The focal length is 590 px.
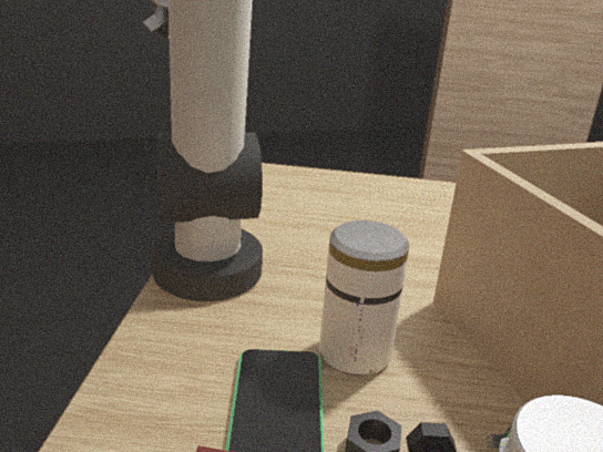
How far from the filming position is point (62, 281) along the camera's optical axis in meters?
1.831

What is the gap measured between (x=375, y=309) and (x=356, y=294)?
21mm

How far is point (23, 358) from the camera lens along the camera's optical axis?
59.57 inches

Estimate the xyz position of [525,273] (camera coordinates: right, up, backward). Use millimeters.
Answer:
(184, -39, -481)

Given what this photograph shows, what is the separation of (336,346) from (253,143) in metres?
0.211

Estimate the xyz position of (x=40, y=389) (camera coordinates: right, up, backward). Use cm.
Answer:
(-61.3, -38.4, -142.0)

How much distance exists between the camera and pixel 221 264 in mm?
600

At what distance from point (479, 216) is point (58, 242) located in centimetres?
180.7

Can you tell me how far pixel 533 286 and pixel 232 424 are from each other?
10.25 inches

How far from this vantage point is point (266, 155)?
9.654ft

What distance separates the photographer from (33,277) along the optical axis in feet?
6.047

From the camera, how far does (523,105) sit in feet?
6.016

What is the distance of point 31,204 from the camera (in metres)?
2.291

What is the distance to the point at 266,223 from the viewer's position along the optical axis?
2.517ft

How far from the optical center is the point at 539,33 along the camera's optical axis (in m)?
1.737

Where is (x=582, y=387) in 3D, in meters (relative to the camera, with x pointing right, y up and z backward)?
(0.208, -0.119, -0.433)

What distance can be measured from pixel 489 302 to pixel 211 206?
273mm

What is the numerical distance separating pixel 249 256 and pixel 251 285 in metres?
0.030
